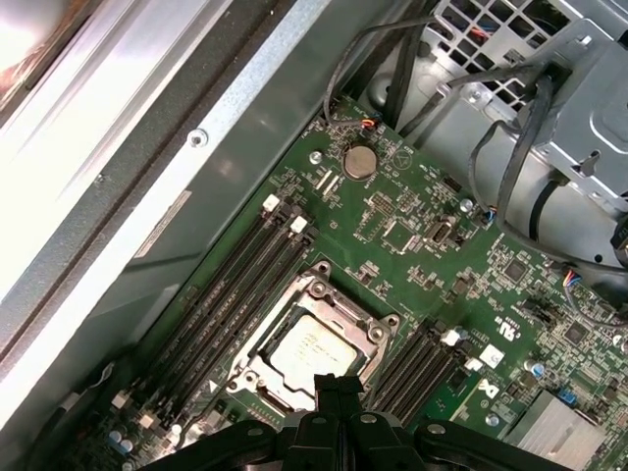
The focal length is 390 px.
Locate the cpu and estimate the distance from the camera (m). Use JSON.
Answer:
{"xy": [317, 345], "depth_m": 0.239}

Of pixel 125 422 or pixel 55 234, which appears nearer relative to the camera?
pixel 55 234

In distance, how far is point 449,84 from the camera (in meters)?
0.258

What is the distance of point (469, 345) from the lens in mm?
234

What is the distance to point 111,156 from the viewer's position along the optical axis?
94 mm

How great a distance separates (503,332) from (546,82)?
152mm

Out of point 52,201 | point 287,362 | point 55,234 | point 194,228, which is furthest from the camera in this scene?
point 52,201

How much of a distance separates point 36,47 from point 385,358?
0.302 m

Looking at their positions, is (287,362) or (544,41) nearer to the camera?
(544,41)

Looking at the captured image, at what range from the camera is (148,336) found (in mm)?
244

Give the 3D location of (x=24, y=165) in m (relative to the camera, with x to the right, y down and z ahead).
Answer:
(-0.196, -0.051, 0.259)

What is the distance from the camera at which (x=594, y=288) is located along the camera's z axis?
0.266 meters

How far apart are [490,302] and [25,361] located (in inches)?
9.54

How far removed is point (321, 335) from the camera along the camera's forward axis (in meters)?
0.239

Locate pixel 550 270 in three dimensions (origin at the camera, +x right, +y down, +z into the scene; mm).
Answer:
(155, 20, 251)

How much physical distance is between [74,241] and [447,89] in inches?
9.60

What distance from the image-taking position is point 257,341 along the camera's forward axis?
24.3cm

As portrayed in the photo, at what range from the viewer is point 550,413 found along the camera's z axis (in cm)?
24.2
